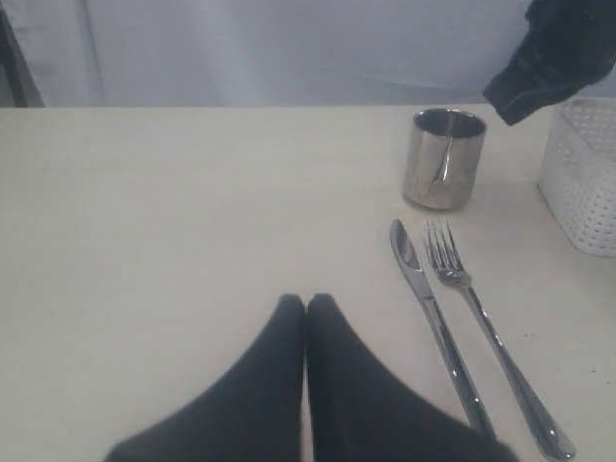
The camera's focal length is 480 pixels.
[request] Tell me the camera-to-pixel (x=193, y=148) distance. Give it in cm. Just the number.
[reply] 57.5
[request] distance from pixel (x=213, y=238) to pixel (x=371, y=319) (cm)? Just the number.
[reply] 16.2
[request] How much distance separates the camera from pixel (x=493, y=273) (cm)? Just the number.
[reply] 40.0
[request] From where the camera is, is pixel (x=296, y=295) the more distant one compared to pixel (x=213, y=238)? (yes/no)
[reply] no
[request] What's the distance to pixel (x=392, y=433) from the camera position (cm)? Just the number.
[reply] 6.0
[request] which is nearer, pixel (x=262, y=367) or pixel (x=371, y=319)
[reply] pixel (x=262, y=367)
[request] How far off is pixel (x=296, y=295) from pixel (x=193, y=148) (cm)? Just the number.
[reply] 28.1
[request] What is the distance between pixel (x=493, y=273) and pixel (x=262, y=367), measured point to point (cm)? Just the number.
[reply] 35.7
